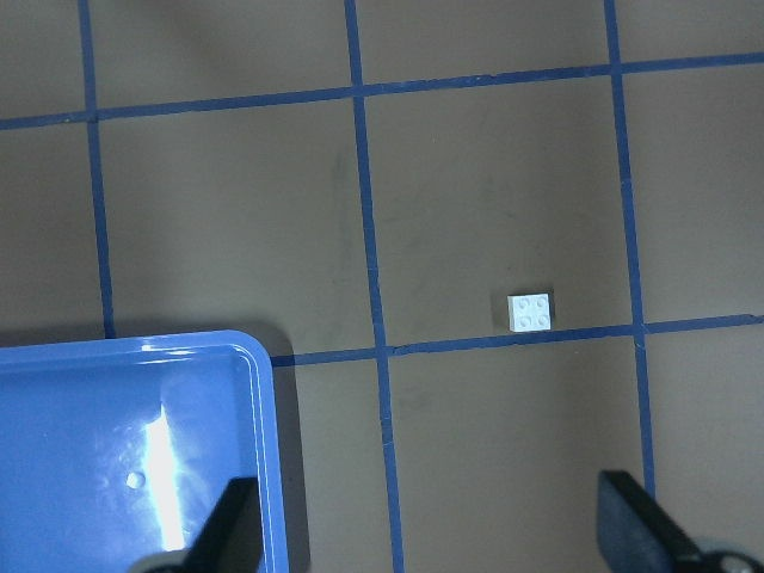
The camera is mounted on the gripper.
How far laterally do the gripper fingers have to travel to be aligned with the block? right: 116 millimetres
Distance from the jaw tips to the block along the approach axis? about 336 millimetres
